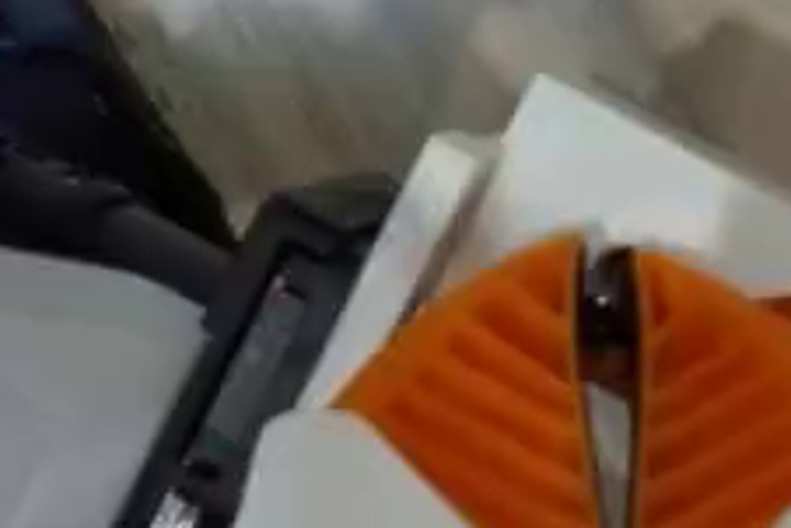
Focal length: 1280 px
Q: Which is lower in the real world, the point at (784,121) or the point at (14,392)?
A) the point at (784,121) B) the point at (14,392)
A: A)
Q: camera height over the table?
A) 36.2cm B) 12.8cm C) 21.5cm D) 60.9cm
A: A)
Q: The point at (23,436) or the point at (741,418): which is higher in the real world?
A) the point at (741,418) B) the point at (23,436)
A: A)
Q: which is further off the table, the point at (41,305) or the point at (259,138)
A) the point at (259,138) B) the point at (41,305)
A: B)
